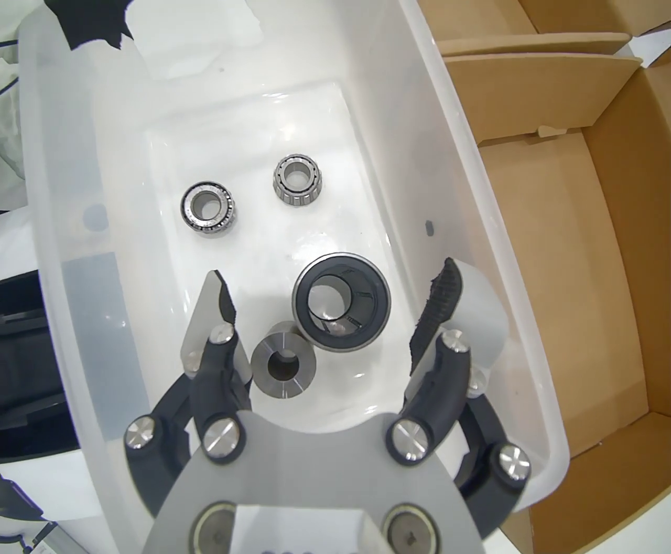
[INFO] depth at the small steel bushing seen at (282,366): 14.3 cm.
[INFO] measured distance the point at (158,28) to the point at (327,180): 13.7 cm.
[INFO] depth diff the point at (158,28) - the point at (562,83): -3.6 cm.
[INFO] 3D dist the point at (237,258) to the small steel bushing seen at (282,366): 9.2 cm.
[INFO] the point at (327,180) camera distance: 20.2 cm.
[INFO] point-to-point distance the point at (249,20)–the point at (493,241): 18.8 cm.
